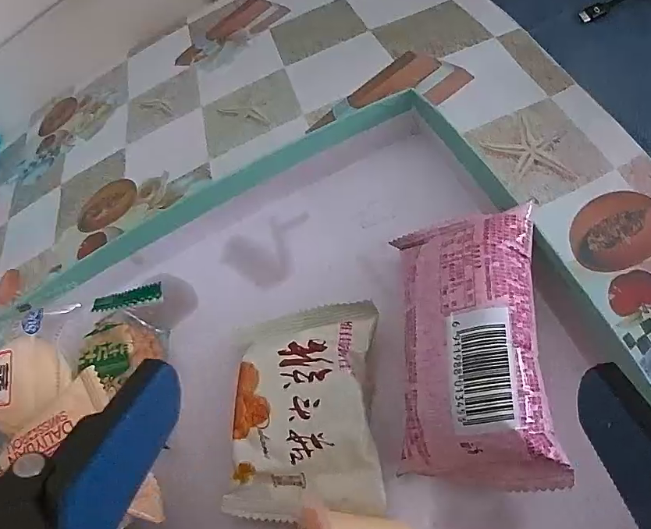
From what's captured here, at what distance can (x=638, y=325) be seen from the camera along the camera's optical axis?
0.554ft

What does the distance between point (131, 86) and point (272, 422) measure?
1.072 ft

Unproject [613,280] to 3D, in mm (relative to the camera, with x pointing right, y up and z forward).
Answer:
(124, -9, 181)

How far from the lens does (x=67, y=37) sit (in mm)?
381

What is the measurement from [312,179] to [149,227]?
0.299 ft

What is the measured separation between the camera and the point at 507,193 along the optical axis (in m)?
0.184

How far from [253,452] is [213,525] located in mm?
47

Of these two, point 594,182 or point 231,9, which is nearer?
point 594,182

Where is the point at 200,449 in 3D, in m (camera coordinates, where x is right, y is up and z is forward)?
(-0.057, -0.084, 0.202)

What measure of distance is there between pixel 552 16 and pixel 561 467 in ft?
0.928

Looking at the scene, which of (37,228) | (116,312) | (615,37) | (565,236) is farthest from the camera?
(37,228)

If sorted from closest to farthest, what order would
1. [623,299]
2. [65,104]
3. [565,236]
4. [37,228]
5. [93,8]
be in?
[623,299], [565,236], [37,228], [93,8], [65,104]

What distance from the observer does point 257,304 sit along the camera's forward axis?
0.752ft

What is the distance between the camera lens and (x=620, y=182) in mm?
200

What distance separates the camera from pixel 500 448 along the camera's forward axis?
0.434 feet

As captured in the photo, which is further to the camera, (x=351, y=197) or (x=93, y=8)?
(x=93, y=8)

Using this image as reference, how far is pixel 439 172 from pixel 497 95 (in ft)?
0.221

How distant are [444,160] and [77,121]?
13.19 inches

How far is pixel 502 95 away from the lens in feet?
0.812

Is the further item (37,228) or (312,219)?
(37,228)

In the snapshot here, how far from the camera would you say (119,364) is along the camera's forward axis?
8.10 inches

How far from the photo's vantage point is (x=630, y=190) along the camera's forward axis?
0.643ft

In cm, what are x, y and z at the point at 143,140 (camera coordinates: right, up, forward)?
(-13.7, 8.9, 33.0)
